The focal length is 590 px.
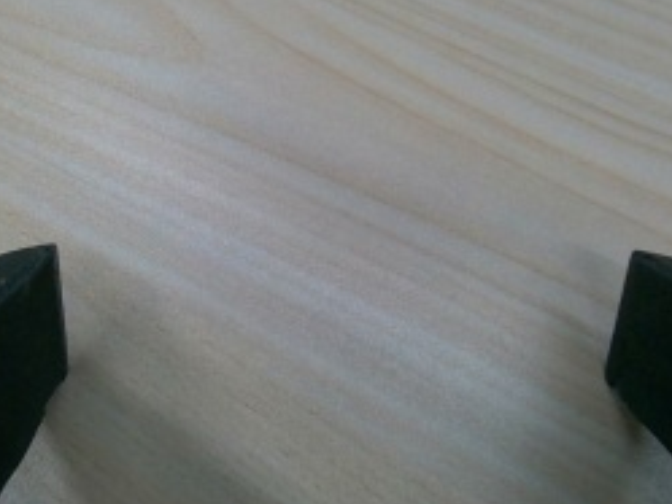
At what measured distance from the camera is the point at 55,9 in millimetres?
129

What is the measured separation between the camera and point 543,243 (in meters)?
0.11

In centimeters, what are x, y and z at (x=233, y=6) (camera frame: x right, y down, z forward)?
(-2.4, -5.8, 13.4)

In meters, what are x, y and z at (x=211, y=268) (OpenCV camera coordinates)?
(-0.023, 0.003, 0.106)

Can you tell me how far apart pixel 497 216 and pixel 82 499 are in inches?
3.44

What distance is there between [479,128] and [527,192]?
17mm

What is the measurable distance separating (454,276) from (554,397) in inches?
1.01

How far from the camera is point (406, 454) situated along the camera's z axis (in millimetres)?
96

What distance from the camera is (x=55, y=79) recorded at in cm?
12.0

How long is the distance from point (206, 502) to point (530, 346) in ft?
0.20

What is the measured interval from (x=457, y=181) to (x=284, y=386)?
0.173 ft

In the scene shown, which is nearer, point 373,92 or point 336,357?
point 336,357

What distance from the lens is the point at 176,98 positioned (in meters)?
0.12

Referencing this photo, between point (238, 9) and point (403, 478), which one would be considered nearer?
point (403, 478)

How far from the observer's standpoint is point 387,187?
11.6 cm

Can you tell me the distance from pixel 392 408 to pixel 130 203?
0.199ft

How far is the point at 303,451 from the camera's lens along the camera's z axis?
0.09 m

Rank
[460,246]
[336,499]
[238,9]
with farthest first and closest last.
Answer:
[238,9]
[460,246]
[336,499]

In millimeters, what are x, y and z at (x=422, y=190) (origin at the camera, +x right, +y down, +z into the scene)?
(17, -12, 117)

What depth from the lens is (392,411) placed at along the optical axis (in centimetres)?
9.8

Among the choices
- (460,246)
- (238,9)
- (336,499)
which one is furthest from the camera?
(238,9)

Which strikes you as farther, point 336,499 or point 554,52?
point 554,52

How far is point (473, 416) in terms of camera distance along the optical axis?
0.10 metres
